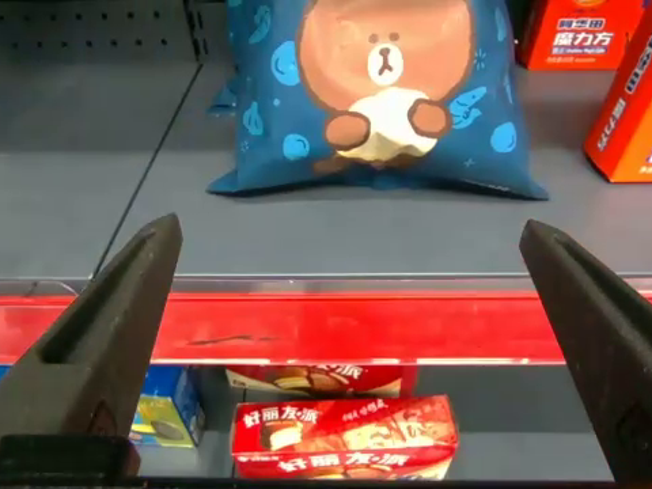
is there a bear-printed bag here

Yes

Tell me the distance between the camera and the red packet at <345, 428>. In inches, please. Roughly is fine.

About 19 inches

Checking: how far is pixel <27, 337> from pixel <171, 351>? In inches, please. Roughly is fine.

About 3 inches

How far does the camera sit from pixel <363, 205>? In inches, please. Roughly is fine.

About 11 inches

